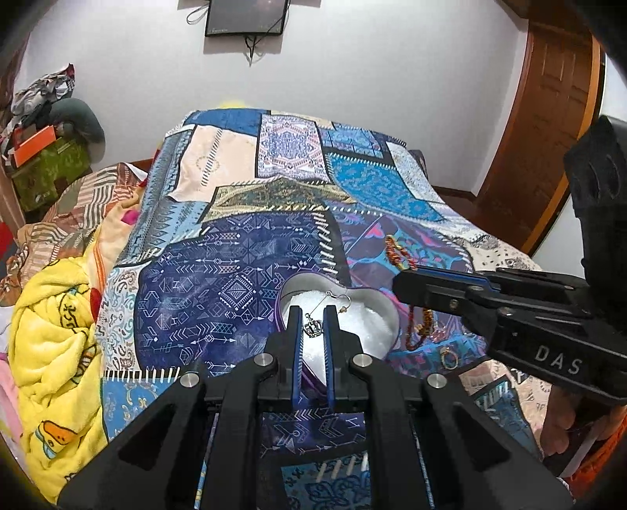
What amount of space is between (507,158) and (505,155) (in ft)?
0.10

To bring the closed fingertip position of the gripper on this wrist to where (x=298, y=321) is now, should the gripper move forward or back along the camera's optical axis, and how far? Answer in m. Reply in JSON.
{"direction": "back", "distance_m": 0.024}

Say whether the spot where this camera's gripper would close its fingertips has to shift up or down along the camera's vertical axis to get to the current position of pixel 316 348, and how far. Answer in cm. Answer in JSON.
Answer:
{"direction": "down", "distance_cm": 3.2}

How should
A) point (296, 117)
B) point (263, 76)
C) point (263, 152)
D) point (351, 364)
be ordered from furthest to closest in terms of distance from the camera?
point (263, 76) → point (296, 117) → point (263, 152) → point (351, 364)

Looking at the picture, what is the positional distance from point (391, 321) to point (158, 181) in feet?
1.53

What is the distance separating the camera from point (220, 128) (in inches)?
20.50

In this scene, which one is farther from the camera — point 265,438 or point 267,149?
point 267,149

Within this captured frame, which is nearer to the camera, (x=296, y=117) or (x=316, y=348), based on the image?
(x=316, y=348)

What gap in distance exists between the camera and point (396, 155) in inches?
27.19

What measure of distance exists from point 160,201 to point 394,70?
58.12 inches

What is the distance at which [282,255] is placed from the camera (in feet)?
0.77

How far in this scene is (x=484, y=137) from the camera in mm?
1508

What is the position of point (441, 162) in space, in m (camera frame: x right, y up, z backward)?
(1.018, 0.725, -1.645)

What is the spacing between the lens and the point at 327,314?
11.8cm

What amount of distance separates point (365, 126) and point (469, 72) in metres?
0.98

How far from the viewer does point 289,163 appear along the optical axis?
0.53m

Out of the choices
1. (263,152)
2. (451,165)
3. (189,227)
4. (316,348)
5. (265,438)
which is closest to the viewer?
(265,438)

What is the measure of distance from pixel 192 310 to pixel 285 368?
0.14 m

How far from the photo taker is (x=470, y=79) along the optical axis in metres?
1.13

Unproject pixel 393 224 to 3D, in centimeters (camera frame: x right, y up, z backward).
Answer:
(10.6, 3.8, -31.0)

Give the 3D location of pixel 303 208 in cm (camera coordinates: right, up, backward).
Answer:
(-1.4, 5.6, -30.0)

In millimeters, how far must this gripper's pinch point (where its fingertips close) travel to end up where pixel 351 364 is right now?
56

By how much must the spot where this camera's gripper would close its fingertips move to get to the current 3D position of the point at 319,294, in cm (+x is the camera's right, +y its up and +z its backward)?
(0.5, 0.0, -7.0)

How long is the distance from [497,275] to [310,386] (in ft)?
0.47

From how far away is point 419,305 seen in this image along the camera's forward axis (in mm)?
116

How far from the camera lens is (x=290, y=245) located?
242 mm

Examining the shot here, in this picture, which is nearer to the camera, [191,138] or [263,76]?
[191,138]
